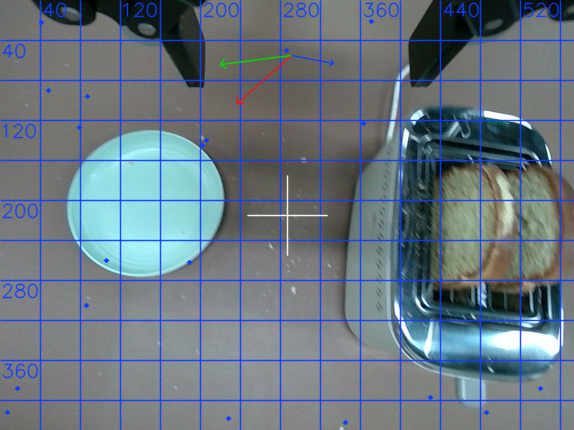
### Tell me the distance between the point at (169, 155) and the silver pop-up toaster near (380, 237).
31.3cm

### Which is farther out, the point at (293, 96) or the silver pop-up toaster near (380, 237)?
the point at (293, 96)

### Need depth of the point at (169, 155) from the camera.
48.6cm

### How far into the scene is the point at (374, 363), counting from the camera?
44.3cm

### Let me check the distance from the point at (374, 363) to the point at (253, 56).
47.8cm

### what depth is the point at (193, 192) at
47.7cm

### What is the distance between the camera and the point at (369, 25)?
57.3cm

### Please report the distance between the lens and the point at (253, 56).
54.2cm

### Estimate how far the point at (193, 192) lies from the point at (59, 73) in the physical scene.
27.7cm

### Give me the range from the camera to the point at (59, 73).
51.2cm

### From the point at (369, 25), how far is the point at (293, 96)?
18.8cm

